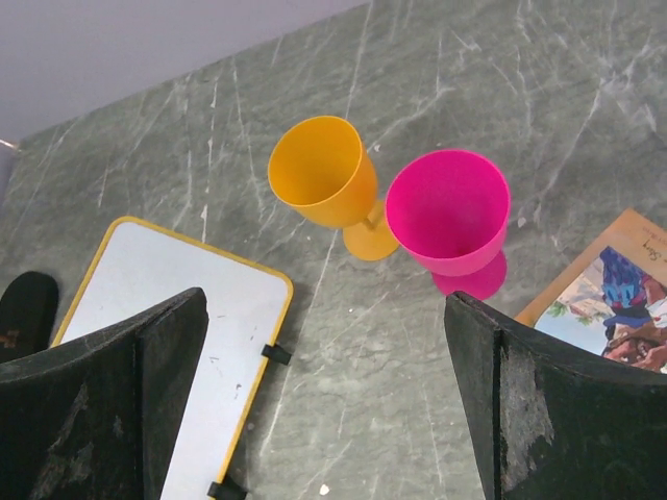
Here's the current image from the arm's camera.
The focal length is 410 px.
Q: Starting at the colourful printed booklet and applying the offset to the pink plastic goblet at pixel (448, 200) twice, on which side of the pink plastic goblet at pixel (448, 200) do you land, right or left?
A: left
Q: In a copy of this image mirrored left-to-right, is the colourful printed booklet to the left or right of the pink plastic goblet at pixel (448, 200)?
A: left
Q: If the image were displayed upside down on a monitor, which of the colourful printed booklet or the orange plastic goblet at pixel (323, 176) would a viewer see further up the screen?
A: the colourful printed booklet
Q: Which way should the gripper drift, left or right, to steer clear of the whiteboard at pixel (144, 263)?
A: right
